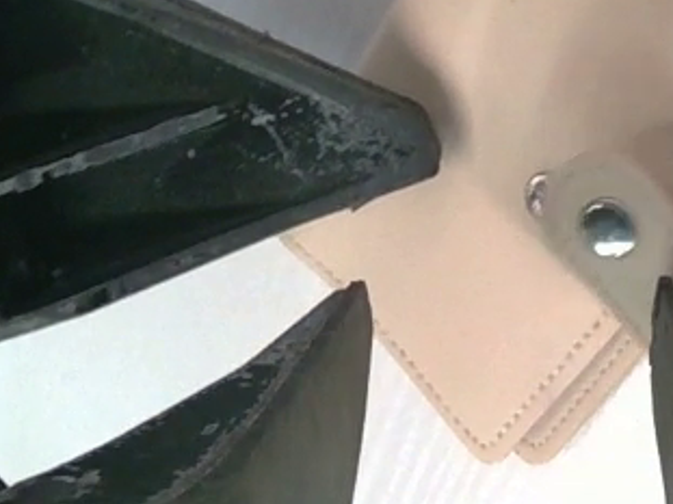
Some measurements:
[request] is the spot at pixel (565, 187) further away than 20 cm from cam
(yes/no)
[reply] no
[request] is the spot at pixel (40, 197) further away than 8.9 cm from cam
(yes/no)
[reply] yes
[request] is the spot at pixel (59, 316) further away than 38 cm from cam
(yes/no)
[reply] no
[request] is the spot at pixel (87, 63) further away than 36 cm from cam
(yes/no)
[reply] no
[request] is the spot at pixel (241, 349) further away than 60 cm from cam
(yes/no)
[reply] no
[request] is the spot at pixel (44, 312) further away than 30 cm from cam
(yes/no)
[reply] no
